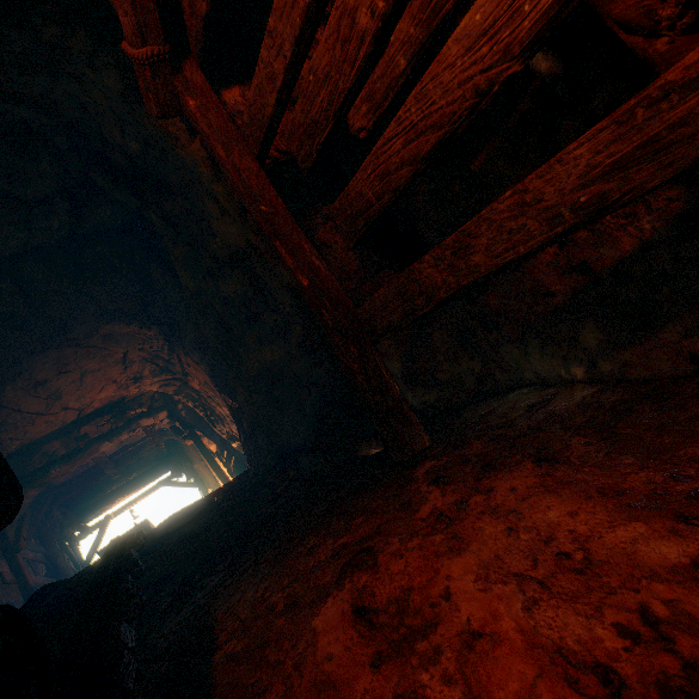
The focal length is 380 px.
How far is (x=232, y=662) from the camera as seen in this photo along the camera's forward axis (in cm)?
142

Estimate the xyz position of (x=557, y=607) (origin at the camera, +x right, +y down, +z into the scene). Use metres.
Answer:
(0.52, 0.65, 0.96)

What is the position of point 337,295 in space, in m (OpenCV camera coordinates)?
(-0.07, -0.33, 2.37)

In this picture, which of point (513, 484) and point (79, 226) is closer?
point (513, 484)

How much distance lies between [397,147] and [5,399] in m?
8.75

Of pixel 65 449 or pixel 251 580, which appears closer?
pixel 251 580

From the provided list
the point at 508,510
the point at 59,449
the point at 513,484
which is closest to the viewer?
the point at 508,510

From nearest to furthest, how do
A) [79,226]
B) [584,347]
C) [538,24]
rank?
1. [538,24]
2. [584,347]
3. [79,226]

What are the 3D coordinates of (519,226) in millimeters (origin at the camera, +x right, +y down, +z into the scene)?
(613, -443, 1411)

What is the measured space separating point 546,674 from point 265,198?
2427 mm

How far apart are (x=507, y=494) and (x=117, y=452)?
488 inches

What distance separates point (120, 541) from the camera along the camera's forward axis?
4.04 meters

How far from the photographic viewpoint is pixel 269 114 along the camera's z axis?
2.12 meters

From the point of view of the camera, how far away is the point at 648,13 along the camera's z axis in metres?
1.02

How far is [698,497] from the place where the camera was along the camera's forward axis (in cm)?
110

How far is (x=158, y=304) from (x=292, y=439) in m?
4.18

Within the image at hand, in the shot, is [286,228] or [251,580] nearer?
[251,580]

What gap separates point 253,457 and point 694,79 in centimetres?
547

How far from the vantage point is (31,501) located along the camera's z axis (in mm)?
9197

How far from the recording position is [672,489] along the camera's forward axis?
1167 millimetres

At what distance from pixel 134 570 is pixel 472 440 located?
2586 millimetres

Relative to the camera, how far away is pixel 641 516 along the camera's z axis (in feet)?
3.66

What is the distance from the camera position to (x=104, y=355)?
26.1 ft
